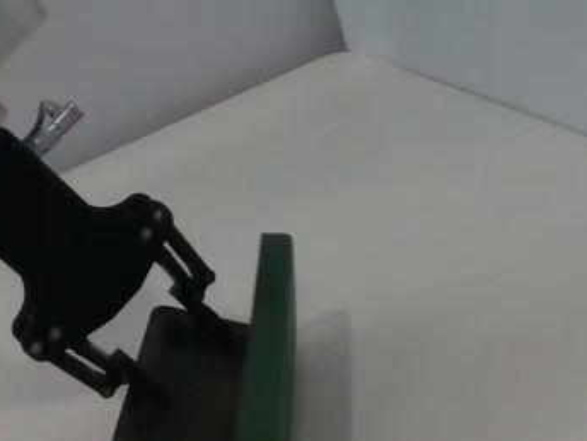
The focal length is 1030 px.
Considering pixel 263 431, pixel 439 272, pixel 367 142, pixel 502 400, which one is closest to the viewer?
pixel 263 431

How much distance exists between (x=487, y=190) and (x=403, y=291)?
118mm

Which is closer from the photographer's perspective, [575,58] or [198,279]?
[198,279]

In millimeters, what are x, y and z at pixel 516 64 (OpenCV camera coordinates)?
(156, -110, 721)

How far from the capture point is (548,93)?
2.316 feet

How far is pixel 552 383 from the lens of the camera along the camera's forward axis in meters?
0.494

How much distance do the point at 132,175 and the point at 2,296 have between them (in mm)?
169

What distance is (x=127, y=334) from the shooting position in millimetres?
634

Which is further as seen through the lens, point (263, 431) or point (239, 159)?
point (239, 159)

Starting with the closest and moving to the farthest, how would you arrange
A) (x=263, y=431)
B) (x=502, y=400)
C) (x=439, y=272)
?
(x=263, y=431) → (x=502, y=400) → (x=439, y=272)

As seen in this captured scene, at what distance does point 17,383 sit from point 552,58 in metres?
0.394

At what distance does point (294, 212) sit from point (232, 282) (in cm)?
8.6

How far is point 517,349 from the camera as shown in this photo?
1.714 ft

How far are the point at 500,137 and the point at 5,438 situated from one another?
1.265ft

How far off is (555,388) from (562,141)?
25.7 cm

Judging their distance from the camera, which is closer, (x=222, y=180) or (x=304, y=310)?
(x=304, y=310)

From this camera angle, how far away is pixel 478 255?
1.990 feet

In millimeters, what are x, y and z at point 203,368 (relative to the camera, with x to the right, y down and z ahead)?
(-44, 73, 514)

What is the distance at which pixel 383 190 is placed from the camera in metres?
0.709

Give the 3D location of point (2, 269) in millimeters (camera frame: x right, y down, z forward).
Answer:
(-209, 35, 749)

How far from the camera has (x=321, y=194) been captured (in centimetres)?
72.7

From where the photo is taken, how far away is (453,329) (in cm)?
55.0

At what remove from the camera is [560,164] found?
0.677 m
